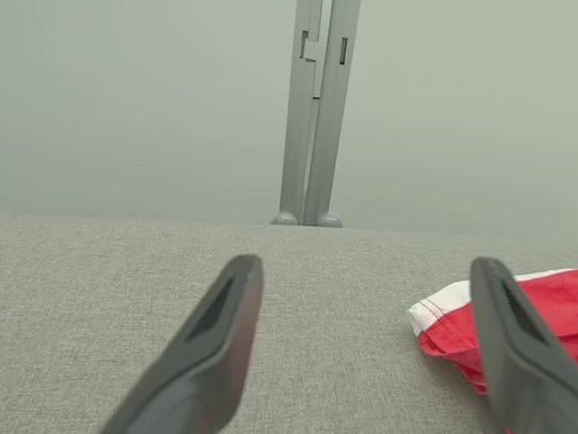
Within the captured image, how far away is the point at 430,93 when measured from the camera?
75.1 centimetres

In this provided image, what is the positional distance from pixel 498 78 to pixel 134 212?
0.568 metres

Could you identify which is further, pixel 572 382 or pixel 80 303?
pixel 80 303

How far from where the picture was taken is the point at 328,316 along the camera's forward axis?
34.6cm

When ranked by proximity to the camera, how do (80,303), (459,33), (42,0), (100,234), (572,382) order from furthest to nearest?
(459,33) → (42,0) → (100,234) → (80,303) → (572,382)

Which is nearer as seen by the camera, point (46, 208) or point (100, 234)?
point (100, 234)

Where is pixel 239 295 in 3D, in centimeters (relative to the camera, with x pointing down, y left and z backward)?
(1.4, 0.9, -9.3)

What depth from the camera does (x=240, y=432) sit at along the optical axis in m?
0.258

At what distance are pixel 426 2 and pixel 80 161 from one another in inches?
20.34

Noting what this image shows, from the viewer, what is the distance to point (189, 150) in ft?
2.496

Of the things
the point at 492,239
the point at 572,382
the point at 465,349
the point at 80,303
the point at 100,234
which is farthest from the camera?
the point at 492,239

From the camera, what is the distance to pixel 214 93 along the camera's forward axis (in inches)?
28.68

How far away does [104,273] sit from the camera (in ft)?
1.235

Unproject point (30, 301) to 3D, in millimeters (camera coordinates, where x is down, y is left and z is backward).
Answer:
(54, 161, -343)

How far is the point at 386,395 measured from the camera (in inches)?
11.19

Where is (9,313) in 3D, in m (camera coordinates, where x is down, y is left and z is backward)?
(0.059, 0.168, -0.330)

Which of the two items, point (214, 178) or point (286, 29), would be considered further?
point (214, 178)

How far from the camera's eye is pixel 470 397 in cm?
28.6

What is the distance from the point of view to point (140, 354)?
11.90 inches

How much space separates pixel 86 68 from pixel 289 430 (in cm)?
58.9

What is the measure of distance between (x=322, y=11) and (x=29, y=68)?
376mm

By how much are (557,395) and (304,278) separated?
12.84 inches

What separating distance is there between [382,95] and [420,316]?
0.497 meters
